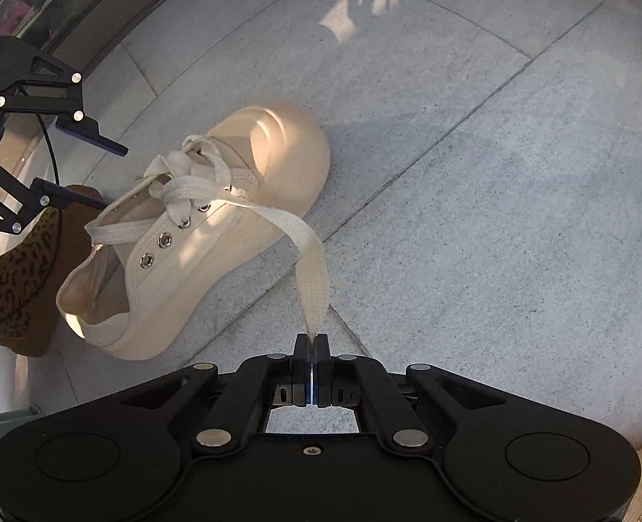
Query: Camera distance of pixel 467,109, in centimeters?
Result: ~24 cm
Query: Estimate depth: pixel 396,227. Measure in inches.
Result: ~9 in
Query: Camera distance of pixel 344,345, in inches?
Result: ~9 in
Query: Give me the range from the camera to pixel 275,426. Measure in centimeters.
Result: ~23 cm
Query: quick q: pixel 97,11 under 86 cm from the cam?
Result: yep
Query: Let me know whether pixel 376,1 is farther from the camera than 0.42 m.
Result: nope
